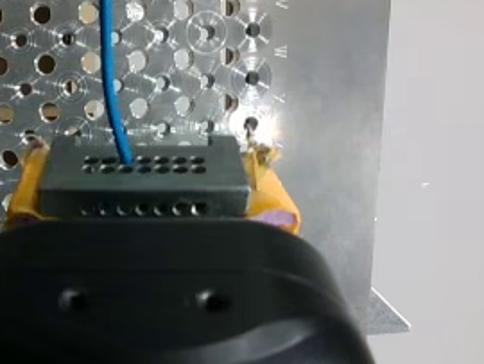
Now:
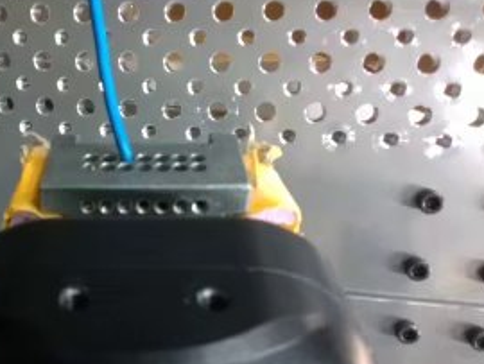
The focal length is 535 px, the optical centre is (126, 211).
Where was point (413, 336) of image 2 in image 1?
out of view
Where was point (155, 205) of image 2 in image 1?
moved
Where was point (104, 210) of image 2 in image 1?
moved
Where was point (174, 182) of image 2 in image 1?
moved
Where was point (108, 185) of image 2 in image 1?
moved
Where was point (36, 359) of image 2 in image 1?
on the gripper
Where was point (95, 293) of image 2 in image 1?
on the gripper
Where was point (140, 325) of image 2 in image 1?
on the gripper
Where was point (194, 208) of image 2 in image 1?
moved
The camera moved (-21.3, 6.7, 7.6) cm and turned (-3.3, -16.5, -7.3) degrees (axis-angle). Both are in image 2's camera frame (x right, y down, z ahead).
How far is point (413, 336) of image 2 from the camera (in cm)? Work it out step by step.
Match in image 1: out of view, so can't triangulate
Depth by eye ≈ 24.2 cm
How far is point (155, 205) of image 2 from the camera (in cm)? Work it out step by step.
Match in image 1: it moved, so can't triangulate
Depth by eye ≈ 10.8 cm
